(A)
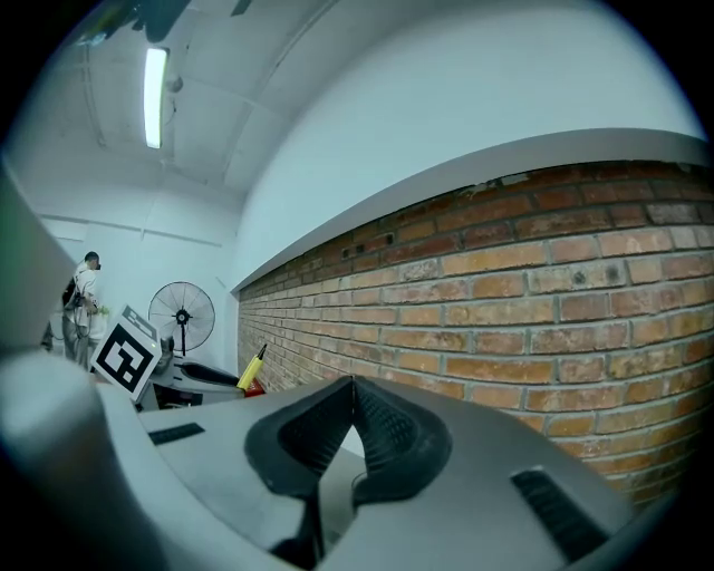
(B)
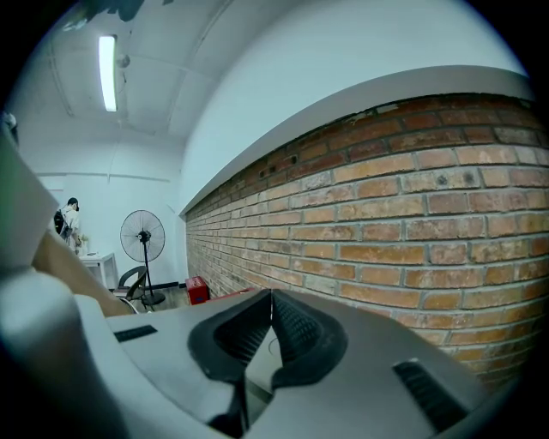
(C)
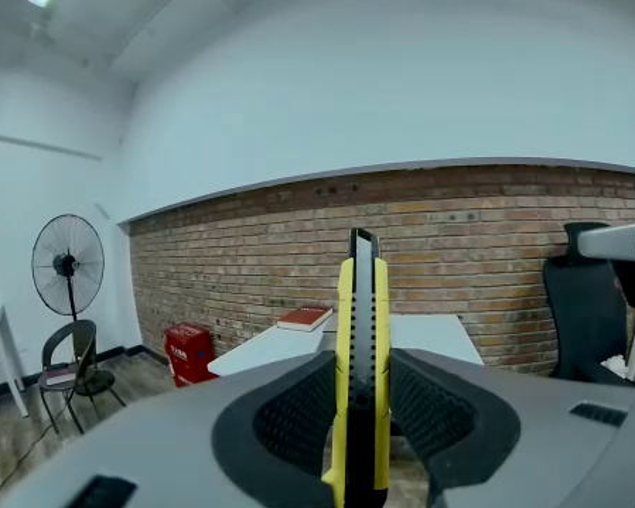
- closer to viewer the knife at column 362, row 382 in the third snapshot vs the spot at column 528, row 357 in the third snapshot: the knife at column 362, row 382 in the third snapshot
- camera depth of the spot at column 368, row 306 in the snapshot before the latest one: 0.275 m
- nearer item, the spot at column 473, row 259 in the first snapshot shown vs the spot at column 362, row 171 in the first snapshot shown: the spot at column 473, row 259 in the first snapshot shown
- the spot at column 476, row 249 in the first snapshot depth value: 0.325 m
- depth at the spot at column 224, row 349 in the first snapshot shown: 1.884 m
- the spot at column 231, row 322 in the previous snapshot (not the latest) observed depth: 0.063 m
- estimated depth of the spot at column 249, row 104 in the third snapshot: 1.058 m
